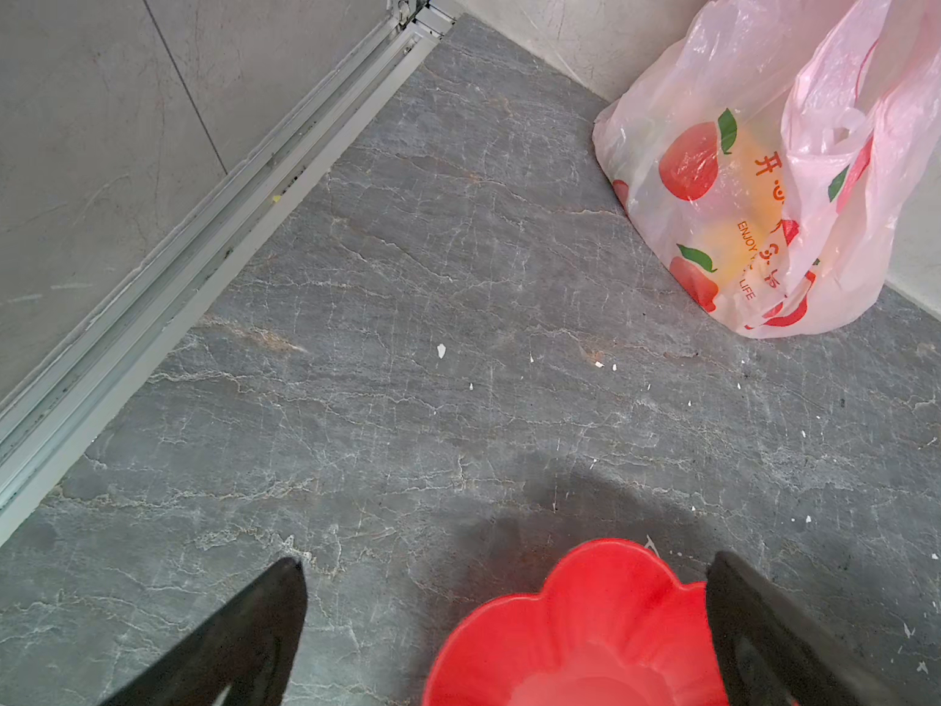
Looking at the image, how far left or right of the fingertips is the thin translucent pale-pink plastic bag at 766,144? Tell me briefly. I'd say 18.9 cm right.
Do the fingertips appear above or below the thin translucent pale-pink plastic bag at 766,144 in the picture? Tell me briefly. In the picture, the fingertips are below the thin translucent pale-pink plastic bag at 766,144.
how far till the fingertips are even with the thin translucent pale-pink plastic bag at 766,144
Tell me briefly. Looks like 26.0 cm.
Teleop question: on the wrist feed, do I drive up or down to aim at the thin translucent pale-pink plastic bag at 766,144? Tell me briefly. I'd say up.
